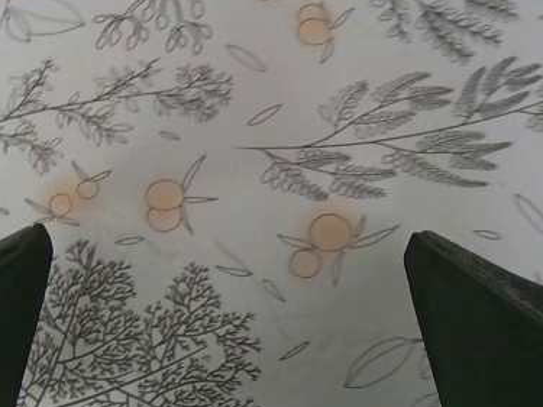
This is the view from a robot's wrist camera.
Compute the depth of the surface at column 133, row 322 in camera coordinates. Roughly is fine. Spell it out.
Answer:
sixteen centimetres
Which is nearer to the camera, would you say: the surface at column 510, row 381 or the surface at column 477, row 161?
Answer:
the surface at column 510, row 381
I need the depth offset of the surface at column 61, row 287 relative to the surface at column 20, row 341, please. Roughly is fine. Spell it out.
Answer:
three centimetres
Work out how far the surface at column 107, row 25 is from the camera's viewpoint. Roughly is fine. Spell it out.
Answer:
seventeen centimetres
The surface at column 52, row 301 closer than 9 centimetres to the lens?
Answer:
no
